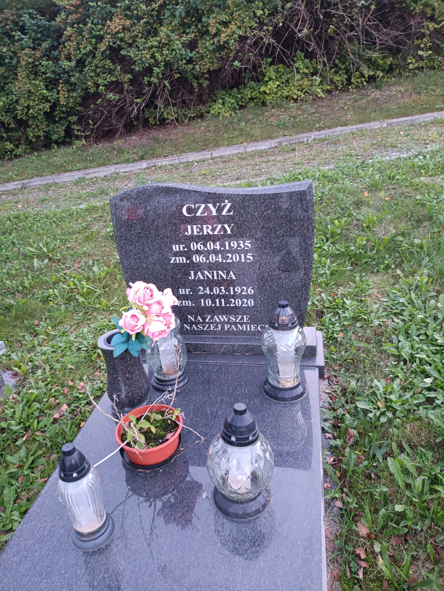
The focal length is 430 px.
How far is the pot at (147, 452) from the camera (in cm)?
124.4
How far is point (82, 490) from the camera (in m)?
0.923
